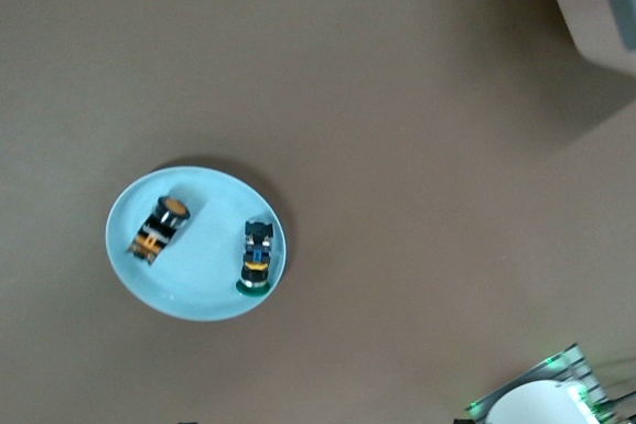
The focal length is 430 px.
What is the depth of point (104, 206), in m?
0.438
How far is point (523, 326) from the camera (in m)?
0.601
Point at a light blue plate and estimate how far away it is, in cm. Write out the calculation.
Position in the image: (190, 283)
Endpoints: (106, 243), (284, 243)
Span in pixels = 284 - 106 = 178 px
Physical span ≈ 18.5 cm
Distance from the camera = focal length × physical span / span in pixels = 430 × 18.5 / 178 = 44.7 cm
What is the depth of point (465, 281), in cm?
54.9
